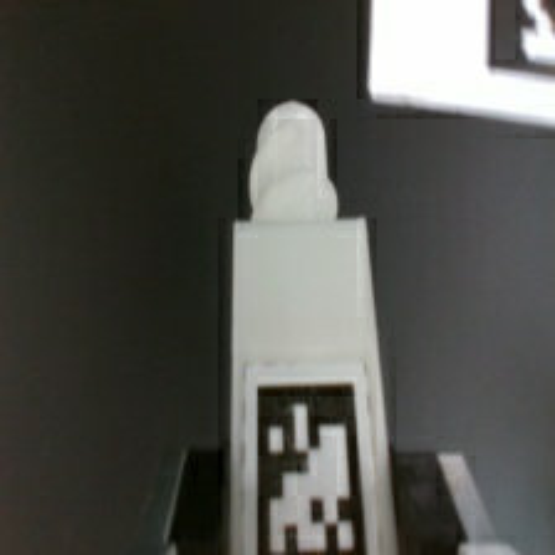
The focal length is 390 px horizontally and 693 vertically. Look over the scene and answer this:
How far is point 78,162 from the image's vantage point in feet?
0.55

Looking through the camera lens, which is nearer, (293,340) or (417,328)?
(293,340)

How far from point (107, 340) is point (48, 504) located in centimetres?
4.4

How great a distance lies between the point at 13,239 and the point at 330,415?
0.15 m

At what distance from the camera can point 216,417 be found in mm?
166

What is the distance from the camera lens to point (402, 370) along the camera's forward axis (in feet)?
0.56

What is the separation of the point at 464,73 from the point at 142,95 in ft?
0.47

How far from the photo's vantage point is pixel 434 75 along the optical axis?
179 millimetres

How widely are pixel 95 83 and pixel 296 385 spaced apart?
13.5 cm

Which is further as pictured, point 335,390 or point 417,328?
point 417,328

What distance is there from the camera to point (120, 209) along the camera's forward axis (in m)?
0.17

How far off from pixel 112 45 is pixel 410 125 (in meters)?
0.13

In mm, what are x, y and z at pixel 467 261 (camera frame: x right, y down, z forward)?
(83, -3, 176)

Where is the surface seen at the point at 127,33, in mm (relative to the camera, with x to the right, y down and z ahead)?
(-67, -59, 171)

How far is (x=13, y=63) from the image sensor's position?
0.17 metres

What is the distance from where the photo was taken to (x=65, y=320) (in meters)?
0.16

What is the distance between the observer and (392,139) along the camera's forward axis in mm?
177

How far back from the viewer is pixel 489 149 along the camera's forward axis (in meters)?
0.18

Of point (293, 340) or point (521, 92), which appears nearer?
point (293, 340)

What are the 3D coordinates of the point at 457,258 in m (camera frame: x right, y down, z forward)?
(0.079, -0.004, 0.176)
